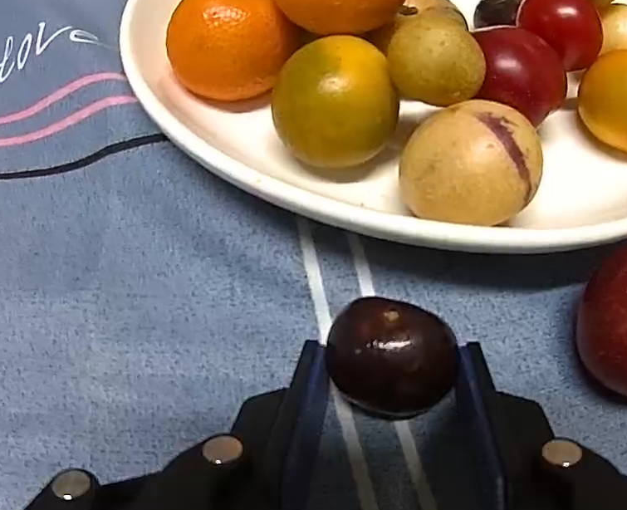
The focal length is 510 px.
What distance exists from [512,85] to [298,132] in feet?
0.21

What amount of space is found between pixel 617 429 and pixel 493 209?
0.229 feet

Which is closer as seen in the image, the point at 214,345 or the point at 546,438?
the point at 546,438

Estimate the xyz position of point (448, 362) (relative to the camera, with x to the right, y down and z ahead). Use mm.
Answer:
(30, 25, 111)

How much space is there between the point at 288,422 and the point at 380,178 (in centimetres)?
8.9

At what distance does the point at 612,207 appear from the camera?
0.470 ft

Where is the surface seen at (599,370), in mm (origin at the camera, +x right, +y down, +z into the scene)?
(70, 30, 111)

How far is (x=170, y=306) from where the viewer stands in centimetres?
13.9

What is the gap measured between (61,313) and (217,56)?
9.2cm

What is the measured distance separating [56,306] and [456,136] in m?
0.12

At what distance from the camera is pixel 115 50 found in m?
0.19

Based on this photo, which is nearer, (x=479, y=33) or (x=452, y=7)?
(x=479, y=33)

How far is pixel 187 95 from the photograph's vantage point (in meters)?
0.17

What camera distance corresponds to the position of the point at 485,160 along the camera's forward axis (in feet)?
0.37

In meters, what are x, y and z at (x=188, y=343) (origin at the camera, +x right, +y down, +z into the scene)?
(-0.034, 0.024, 0.133)

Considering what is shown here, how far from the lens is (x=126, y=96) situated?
0.17 metres

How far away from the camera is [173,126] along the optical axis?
0.13m

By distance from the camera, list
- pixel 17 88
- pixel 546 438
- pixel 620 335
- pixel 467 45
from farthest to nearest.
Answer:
1. pixel 17 88
2. pixel 467 45
3. pixel 620 335
4. pixel 546 438

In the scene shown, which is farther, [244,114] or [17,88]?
[17,88]

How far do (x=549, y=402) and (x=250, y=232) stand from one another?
0.310 ft

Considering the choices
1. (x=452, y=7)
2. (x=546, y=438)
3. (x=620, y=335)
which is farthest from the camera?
(x=452, y=7)

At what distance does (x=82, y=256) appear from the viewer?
148 millimetres

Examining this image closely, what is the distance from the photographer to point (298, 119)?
13.8cm
